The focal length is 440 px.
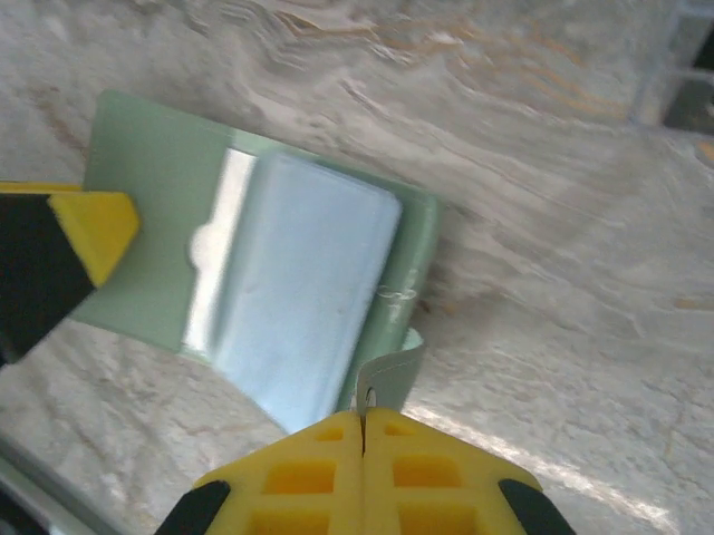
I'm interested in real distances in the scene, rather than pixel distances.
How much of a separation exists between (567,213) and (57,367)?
27.9cm

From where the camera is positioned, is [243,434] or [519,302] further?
[243,434]

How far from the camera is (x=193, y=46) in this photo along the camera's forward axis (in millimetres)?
191

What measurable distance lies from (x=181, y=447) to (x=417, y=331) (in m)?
0.139

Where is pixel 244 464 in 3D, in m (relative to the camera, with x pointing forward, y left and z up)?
(0.070, 0.018, -0.032)

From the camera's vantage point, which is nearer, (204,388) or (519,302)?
(519,302)

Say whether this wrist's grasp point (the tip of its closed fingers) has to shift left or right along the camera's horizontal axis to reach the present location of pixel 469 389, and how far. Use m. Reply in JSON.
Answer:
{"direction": "right", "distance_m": 0.037}

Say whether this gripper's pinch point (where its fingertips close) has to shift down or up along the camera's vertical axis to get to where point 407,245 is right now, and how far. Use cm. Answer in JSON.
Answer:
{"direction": "up", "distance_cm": 4.3}

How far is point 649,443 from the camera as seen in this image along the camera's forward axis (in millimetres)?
127

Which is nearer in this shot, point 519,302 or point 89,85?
point 519,302

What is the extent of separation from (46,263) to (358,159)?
0.372 feet

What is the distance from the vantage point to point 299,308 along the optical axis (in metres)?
0.159

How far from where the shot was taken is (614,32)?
0.123m

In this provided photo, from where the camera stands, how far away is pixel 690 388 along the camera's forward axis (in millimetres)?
122

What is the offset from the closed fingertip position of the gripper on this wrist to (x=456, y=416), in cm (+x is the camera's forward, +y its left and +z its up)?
(5.8, -3.3, -1.6)

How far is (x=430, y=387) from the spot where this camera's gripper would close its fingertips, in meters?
0.067

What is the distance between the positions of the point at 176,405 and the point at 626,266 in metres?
0.199

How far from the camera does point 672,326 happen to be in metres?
0.122

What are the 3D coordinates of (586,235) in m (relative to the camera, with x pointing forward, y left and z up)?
(0.130, -0.068, 0.010)

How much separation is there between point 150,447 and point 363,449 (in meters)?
0.193

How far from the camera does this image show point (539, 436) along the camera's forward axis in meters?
0.140

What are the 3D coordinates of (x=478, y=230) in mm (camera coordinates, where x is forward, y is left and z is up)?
(144, -39, 13)

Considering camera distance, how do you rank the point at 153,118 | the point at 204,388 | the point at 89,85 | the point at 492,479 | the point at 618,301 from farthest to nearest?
the point at 89,85, the point at 204,388, the point at 153,118, the point at 618,301, the point at 492,479

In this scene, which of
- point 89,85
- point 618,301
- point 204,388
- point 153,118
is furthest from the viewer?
point 89,85

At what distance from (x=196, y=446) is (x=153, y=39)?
0.193 metres

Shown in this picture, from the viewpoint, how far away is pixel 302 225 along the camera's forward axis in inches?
6.18

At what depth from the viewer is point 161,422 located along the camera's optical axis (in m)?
0.217
